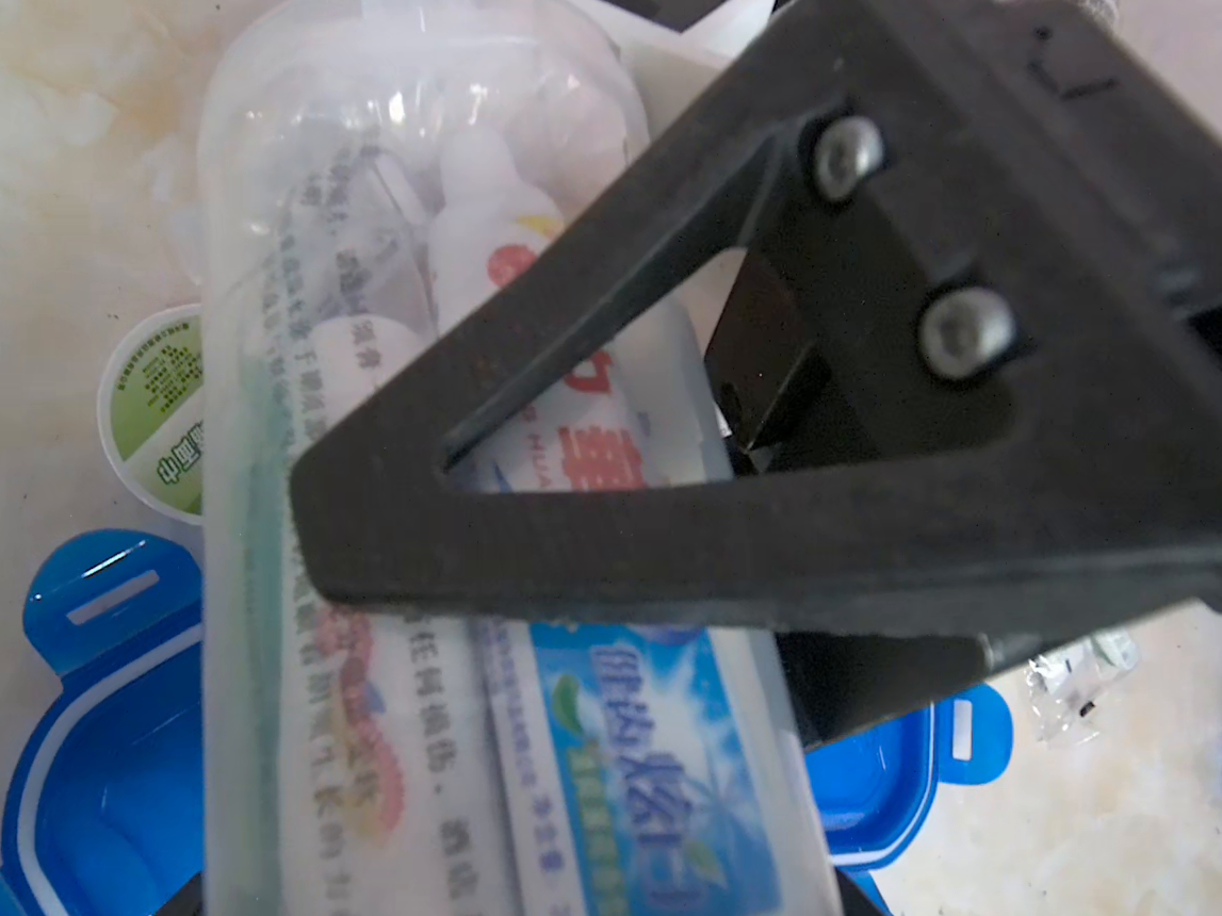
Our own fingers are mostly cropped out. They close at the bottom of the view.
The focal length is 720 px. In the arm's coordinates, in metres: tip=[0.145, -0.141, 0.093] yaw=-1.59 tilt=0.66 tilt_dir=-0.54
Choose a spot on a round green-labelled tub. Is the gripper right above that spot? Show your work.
Round green-labelled tub: at (158, 416)
Spot straight below the gripper: (507, 913)
Gap right in the picture ≈ -0.051 m
Gap up in the picture ≈ 0.076 m
Picture right, in the arm's axes = (cos(yaw), sin(yaw)) = (cos(-1.59), sin(-1.59)) = (-0.019, -1.000)
Picture up, in the arm's axes = (-sin(yaw), cos(yaw)) = (1.000, -0.019)
Move = gap right × picture right + gap up × picture up = -0.051 × (-0.019, -1.000) + 0.076 × (1.000, -0.019) = (0.077, 0.050) m
New position = tip + move = (0.145, -0.141) + (0.077, 0.050) = (0.222, -0.091) m
Distance to move = √(0.077² + 0.050²) = 0.092 m
Lined up (within 0.02 m)? 0.092 ≥ 0.02, so no
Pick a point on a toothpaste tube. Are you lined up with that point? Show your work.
Toothpaste tube: at (648, 783)
Spot straight below the gripper: (507, 913)
Gap right in the picture ≈ 0.001 m
Gap up in the picture ≈ 0.024 m
Picture right, in the arm's axes = (cos(yaw), sin(yaw)) = (cos(-1.59), sin(-1.59)) = (-0.019, -1.000)
Picture up, in the arm's axes = (-sin(yaw), cos(yaw)) = (1.000, -0.019)
Move = gap right × picture right + gap up × picture up = 0.001 × (-0.019, -1.000) + 0.024 × (1.000, -0.019) = (0.024, -0.001) m
New position = tip + move = (0.145, -0.141) + (0.024, -0.001) = (0.169, -0.142) m
Distance to move = √(0.024² + (-0.001)²) = 0.024 m
Lined up (within 0.02 m)? 0.024 ≥ 0.02, so no
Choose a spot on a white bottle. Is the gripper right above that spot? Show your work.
White bottle: at (472, 218)
Spot straight below the gripper: (507, 913)
Gap right in the picture ≈ -0.009 m
Gap up in the picture ≈ 0.084 m
Picture right, in the arm's axes = (cos(yaw), sin(yaw)) = (cos(-1.59), sin(-1.59)) = (-0.019, -1.000)
Picture up, in the arm's axes = (-sin(yaw), cos(yaw)) = (1.000, -0.019)
Move = gap right × picture right + gap up × picture up = -0.009 × (-0.019, -1.000) + 0.084 × (1.000, -0.019) = (0.084, 0.007) m
New position = tip + move = (0.145, -0.141) + (0.084, 0.007) = (0.229, -0.134) m
Distance to move = √(0.084² + 0.007²) = 0.084 m
Lined up (within 0.02 m)? 0.084 ≥ 0.02, so no
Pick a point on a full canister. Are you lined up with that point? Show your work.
Full canister: at (319, 117)
Spot straight below the gripper: (507, 913)
Gap right in the picture ≈ -0.027 m
Gap up in the picture ≈ 0.102 m
Picture right, in the arm's axes = (cos(yaw), sin(yaw)) = (cos(-1.59), sin(-1.59)) = (-0.019, -1.000)
Picture up, in the arm's axes = (-sin(yaw), cos(yaw)) = (1.000, -0.019)
Move = gap right × picture right + gap up × picture up = -0.027 × (-0.019, -1.000) + 0.102 × (1.000, -0.019) = (0.103, 0.025) m
New position = tip + move = (0.145, -0.141) + (0.103, 0.025) = (0.248, -0.116) m
Distance to move = √(0.103² + 0.025²) = 0.106 m
Lined up (within 0.02 m)? 0.106 ≥ 0.02, so no
